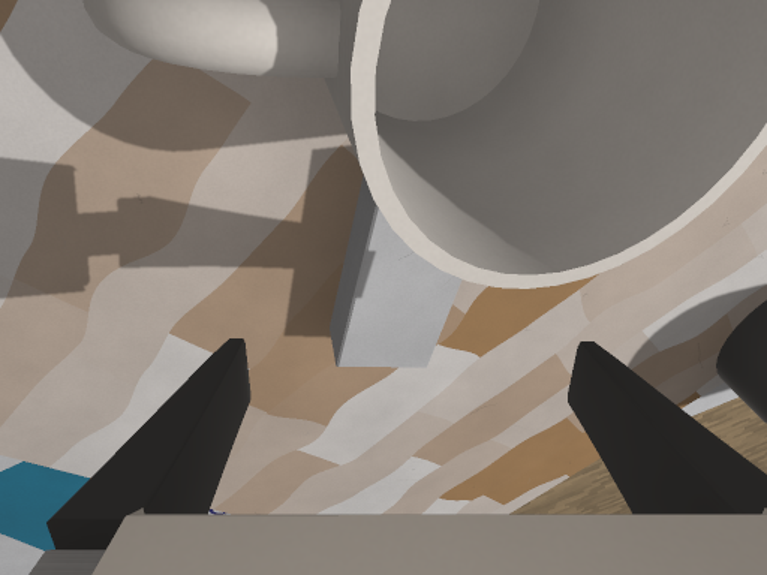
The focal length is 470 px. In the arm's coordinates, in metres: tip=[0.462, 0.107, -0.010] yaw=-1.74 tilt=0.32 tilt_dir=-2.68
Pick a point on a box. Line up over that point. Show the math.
Box: at (387, 297)
Spot straight below the gripper: (376, 265)
Error right in the picture ≈ 0.004 m
Error up in the picture ≈ -0.013 m
Picture right, in the arm's axes = (cos(yaw), sin(yaw)) = (cos(-1.74), sin(-1.74)) = (-0.168, -0.986)
Picture up, in the arm's axes = (-sin(yaw), cos(yaw)) = (0.986, -0.168)
Move = error right × picture right + error up × picture up = 0.004 × (-0.168, -0.986) + (-0.013) × (0.986, -0.168) = (-0.013, -0.002) m
New position = tip + move = (0.462, 0.107) + (-0.013, -0.002) = (0.449, 0.105) m
Distance to move = √((-0.013)² + (-0.002)²) = 0.013 m
Lined up before moving (within 0.02 m)? 0.013 < 0.02, so yes
